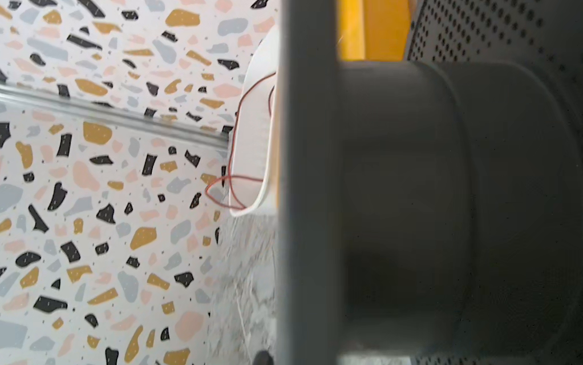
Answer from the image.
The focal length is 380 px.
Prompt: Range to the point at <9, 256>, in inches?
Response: 30.1

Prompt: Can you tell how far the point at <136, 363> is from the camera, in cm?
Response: 81.0

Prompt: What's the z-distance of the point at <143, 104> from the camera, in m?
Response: 0.859

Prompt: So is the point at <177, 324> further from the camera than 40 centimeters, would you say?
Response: Yes

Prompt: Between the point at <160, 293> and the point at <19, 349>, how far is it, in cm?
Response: 26.5

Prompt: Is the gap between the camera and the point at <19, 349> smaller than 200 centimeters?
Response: Yes

